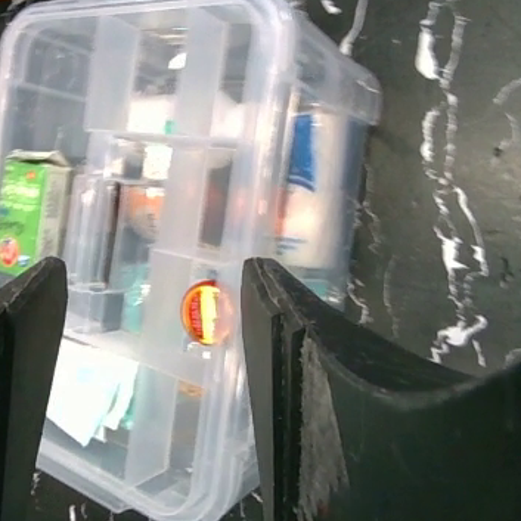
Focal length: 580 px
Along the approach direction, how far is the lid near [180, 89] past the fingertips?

~10.2 centimeters.

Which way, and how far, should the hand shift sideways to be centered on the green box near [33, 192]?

6.3 centimeters to the left.

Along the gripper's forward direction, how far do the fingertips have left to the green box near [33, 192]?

~10.0 centimeters.

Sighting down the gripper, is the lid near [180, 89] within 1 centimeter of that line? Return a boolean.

False

